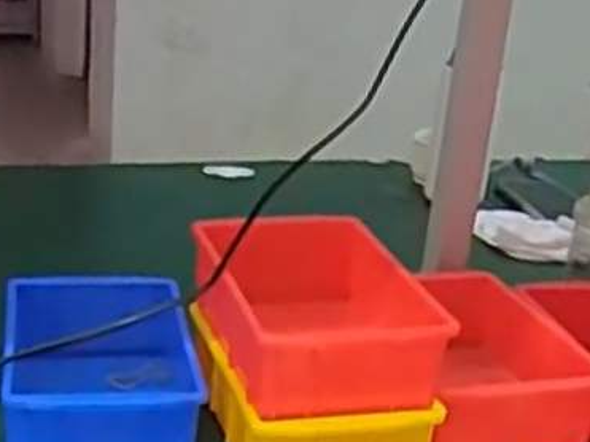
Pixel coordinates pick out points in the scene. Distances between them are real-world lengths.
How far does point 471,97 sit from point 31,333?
414 mm

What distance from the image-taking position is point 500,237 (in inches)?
46.96

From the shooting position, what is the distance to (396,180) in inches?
55.57

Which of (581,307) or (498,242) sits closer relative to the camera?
(581,307)

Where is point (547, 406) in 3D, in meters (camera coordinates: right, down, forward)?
(0.175, 0.129, 0.780)

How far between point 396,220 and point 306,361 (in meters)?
0.71

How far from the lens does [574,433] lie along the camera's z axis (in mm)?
791

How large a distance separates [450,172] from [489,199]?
0.43 metres

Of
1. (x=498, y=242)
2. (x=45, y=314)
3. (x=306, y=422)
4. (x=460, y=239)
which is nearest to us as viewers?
(x=306, y=422)

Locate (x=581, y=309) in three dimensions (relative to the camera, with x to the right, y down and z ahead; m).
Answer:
(0.235, 0.074, 0.939)

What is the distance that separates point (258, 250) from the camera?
857 millimetres

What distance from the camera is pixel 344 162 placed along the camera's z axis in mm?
1426

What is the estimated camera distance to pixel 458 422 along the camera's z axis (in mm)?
765

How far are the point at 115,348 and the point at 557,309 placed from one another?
374mm

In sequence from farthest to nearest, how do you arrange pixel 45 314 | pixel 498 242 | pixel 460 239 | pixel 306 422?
pixel 498 242
pixel 460 239
pixel 45 314
pixel 306 422

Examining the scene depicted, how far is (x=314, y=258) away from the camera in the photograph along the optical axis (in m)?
0.88

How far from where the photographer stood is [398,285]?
791mm

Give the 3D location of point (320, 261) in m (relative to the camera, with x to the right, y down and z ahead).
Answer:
(0.020, 0.032, 0.880)

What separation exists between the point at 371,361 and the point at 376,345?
0.037 feet

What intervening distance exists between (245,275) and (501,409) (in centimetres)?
21.4

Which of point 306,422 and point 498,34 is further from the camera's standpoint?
point 498,34

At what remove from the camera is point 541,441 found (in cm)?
78.5
